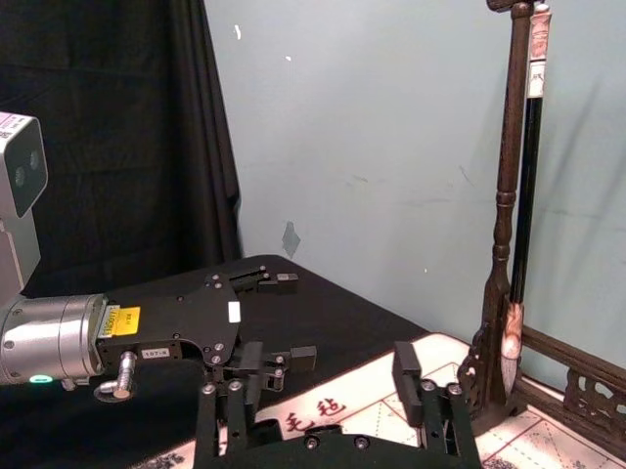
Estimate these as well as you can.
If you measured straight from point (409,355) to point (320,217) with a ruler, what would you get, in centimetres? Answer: Estimated: 51.8 centimetres.
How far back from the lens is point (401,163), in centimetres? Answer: The camera is 49.0 centimetres from point (401,163).
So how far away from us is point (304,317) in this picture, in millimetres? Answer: 545 millimetres.
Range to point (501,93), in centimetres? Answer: Depth: 37.0 centimetres.
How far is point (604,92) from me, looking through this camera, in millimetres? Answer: Roughly 298 millimetres.
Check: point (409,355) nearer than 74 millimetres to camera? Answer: No.
